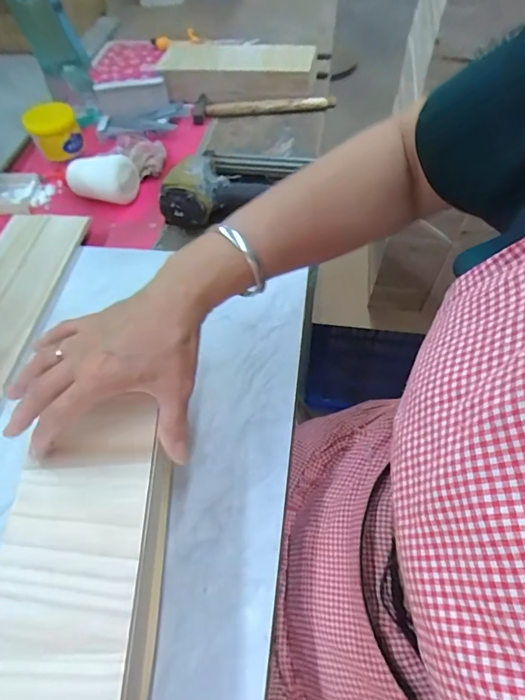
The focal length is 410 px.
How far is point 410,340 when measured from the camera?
794 millimetres

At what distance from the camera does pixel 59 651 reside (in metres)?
0.250

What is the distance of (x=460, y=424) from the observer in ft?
0.538

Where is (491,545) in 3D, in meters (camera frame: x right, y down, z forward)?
(0.079, 0.067, 0.140)

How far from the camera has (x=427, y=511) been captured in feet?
0.548

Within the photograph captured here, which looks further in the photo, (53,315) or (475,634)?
(53,315)

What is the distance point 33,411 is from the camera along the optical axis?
0.310 metres

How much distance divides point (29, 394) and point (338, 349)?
2.225 feet

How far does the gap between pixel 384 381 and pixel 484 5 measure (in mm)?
688

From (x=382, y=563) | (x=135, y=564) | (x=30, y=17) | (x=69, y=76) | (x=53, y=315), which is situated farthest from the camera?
(x=69, y=76)

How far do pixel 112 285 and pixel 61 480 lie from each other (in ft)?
0.876

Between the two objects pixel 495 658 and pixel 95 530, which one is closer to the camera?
pixel 495 658

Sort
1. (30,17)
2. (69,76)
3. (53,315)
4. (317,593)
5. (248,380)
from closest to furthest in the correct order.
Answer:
1. (317,593)
2. (248,380)
3. (53,315)
4. (30,17)
5. (69,76)

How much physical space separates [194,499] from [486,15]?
0.559 m

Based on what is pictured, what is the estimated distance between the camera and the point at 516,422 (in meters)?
0.142

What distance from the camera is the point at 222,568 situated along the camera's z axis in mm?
324

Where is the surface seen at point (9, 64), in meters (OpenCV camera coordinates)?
(-0.553, -0.622, 0.887)

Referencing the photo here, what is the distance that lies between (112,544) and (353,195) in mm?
302

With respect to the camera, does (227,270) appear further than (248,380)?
No

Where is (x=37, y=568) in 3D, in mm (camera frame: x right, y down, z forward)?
(-152, 148, 275)

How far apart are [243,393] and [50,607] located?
0.224 m

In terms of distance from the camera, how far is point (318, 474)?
1.447ft

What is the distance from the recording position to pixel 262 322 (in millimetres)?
454
